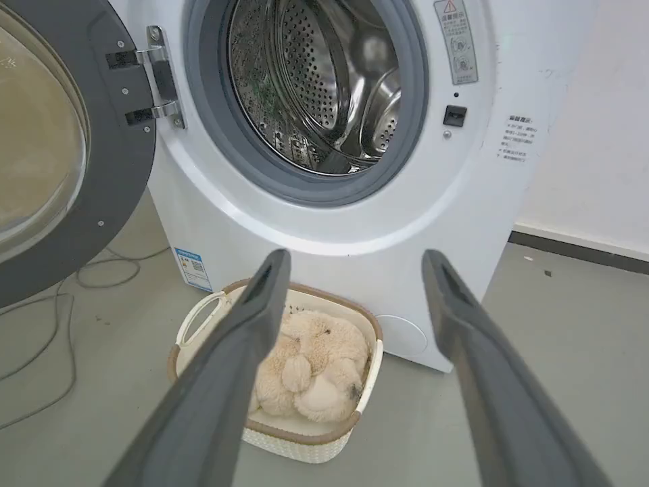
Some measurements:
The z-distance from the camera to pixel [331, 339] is 518 mm.
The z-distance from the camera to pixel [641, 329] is 683 mm.
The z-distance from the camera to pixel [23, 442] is 555 mm.
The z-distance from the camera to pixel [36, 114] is 382 mm.
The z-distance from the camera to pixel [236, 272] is 682 mm.
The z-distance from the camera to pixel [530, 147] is 326 mm.
